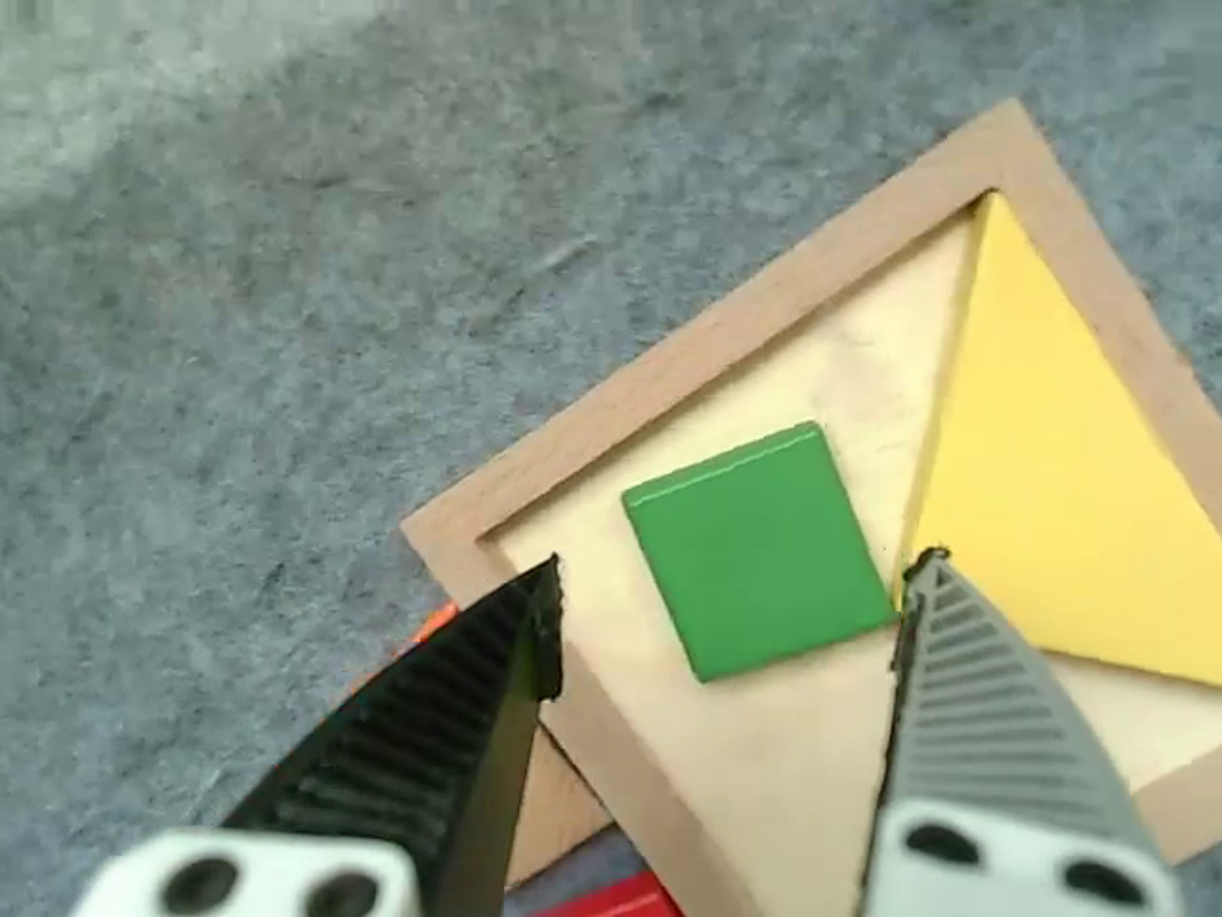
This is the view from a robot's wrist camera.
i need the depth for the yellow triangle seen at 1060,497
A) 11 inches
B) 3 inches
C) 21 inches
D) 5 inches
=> D
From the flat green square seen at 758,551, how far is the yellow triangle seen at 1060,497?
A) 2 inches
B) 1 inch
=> A
